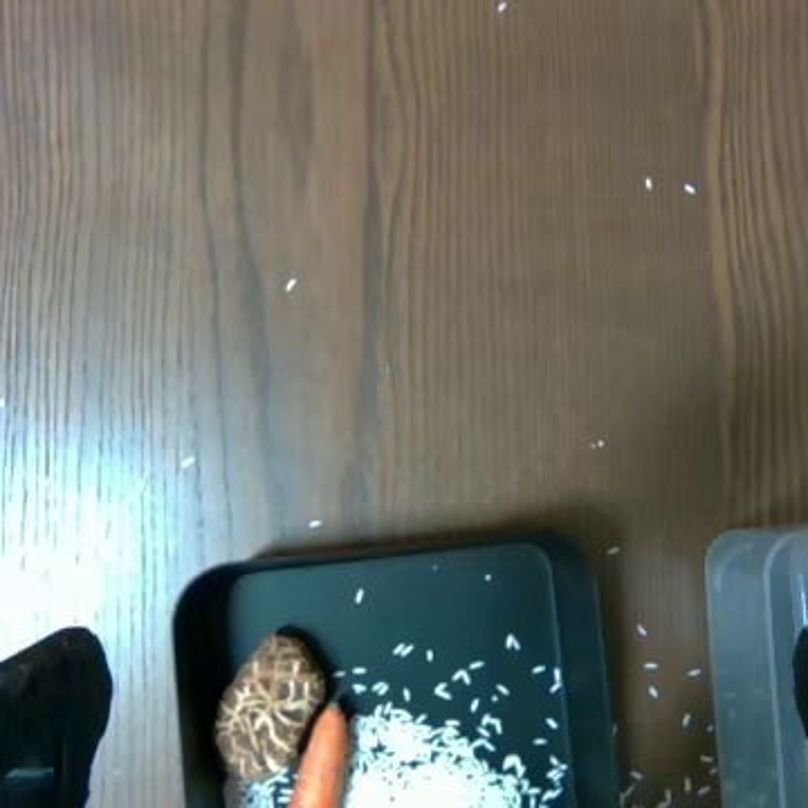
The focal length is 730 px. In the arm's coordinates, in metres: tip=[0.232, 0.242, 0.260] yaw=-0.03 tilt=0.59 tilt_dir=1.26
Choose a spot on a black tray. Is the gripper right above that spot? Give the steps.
Black tray: at (461, 595)
Going straight down, the gripper lands at: (351, 531)
Offset right in the image ≈ 0.055 m
Offset up in the image ≈ -0.031 m
Image right, in the arm's axes = (cos(yaw), sin(yaw)) = (cos(-0.03), sin(-0.03)) = (1.000, -0.030)
Image up, in the arm's axes = (-sin(yaw), cos(yaw)) = (0.030, 1.000)
Move = offset right · image right + offset up · image up = 0.055 · (1.000, -0.030) + (-0.031) · (0.030, 1.000) = (0.054, -0.033) m
Goal = tip + move = (0.232, 0.242) + (0.054, -0.033) = (0.286, 0.209) m
Distance to move = √(0.054² + (-0.033)²) = 0.063 m
Lined up (within 0.02 m)? 0.063 ≥ 0.02, so no
